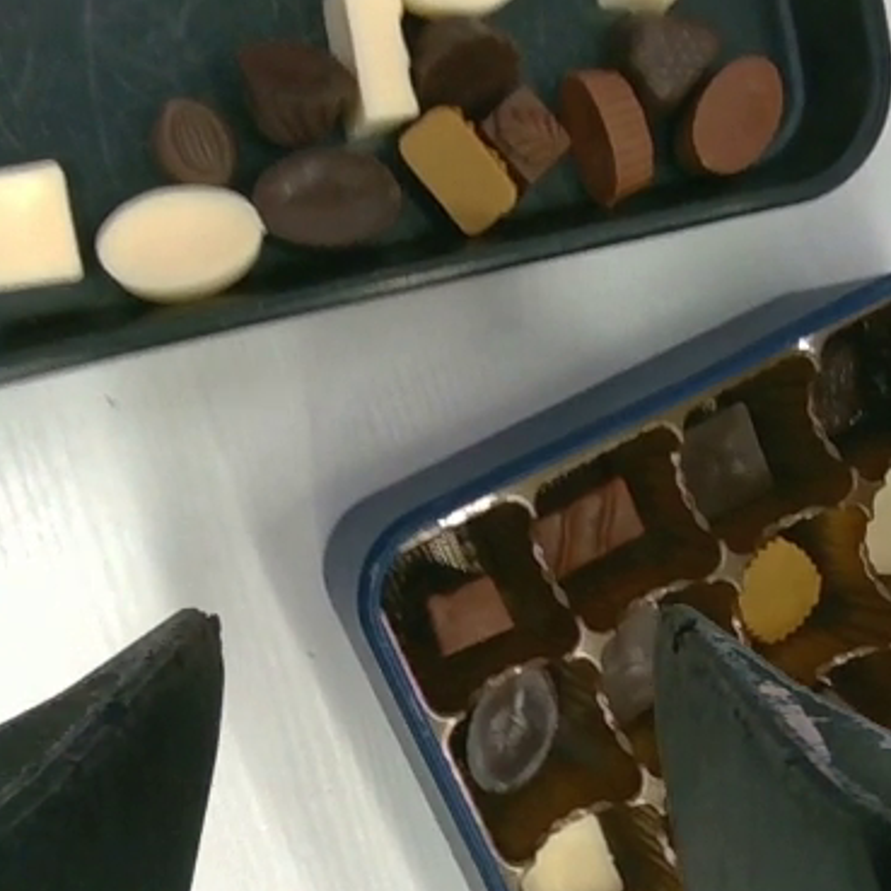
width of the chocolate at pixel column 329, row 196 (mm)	25
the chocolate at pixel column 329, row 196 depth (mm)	263
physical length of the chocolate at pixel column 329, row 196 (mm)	37
